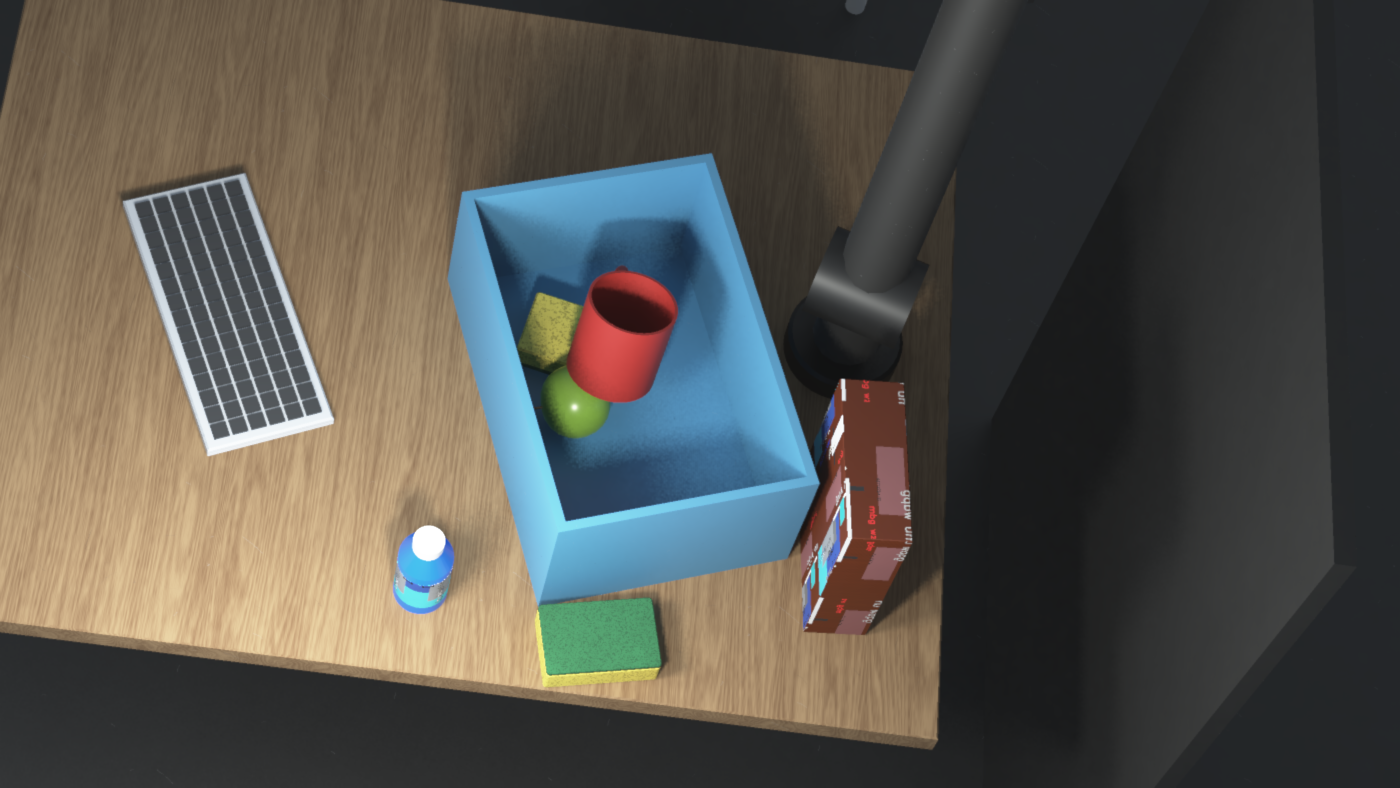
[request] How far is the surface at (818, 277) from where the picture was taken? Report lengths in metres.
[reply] 3.01 m.
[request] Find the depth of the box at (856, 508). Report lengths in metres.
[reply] 2.83 m.
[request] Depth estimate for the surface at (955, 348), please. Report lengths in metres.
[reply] 4.10 m.
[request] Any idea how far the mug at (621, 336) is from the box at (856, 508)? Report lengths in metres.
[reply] 0.30 m.
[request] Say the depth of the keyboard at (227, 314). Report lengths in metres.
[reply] 3.06 m.
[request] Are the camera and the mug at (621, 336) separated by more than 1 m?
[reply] Yep.
